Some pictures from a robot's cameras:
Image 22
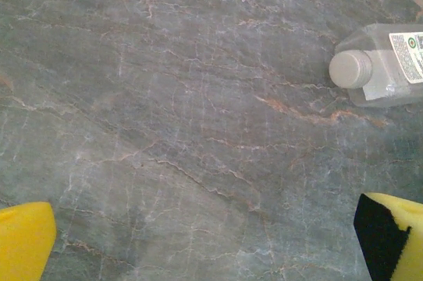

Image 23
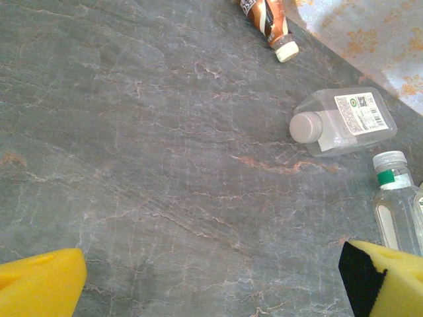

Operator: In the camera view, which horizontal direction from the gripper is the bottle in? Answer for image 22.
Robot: right
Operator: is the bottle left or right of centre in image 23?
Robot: right
